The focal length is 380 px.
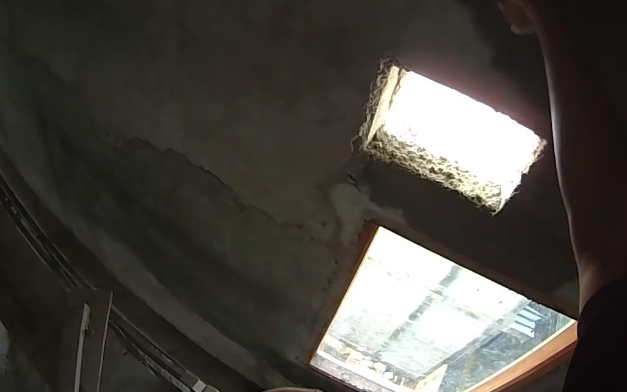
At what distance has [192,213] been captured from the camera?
1.315 metres

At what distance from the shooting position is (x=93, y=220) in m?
2.120

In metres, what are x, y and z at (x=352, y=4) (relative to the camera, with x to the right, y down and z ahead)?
(0.063, -0.329, 0.585)

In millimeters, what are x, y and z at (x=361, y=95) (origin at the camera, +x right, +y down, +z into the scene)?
(91, -193, 704)

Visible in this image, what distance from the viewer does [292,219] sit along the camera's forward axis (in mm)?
1050

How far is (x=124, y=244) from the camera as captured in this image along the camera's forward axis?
197.3 centimetres

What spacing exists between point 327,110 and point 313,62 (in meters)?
0.108

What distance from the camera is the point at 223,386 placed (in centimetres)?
255.9

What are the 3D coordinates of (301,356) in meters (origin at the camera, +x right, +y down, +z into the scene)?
(-0.069, 0.757, 1.663)

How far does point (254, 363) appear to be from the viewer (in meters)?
2.122

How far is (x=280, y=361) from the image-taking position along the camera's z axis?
1862 millimetres

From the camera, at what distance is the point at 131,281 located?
2381 millimetres

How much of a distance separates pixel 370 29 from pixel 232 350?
6.776 feet

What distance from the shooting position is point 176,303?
2062mm

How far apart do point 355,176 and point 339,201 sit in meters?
0.101

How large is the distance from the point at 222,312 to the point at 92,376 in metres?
0.891
